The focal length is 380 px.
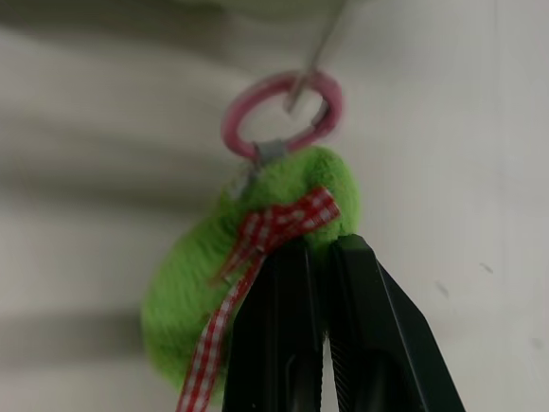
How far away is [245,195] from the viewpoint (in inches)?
3.48

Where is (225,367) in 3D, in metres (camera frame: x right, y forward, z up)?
(-0.011, 0.088, -0.038)

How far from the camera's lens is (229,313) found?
3.37 inches

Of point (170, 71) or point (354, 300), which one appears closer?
point (354, 300)

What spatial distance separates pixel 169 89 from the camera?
0.361ft

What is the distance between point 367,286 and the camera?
6.9 cm

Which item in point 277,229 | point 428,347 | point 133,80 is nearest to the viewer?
point 428,347

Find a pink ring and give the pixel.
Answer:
(281, 117)

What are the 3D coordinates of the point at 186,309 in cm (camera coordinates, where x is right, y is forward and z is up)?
(-2.0, 8.7, -2.4)

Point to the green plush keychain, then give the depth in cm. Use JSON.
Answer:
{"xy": [215, 287], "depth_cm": 8.7}

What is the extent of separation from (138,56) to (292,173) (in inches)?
2.31

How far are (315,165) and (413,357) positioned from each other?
0.05 metres

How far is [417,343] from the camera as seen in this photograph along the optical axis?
6.3 cm

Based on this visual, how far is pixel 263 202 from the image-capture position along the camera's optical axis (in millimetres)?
87

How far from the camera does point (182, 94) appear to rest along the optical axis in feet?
0.36

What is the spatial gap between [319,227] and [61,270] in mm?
65

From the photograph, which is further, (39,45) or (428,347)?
(39,45)

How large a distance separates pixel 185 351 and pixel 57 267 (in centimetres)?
3.9

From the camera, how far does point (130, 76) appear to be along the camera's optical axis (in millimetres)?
105
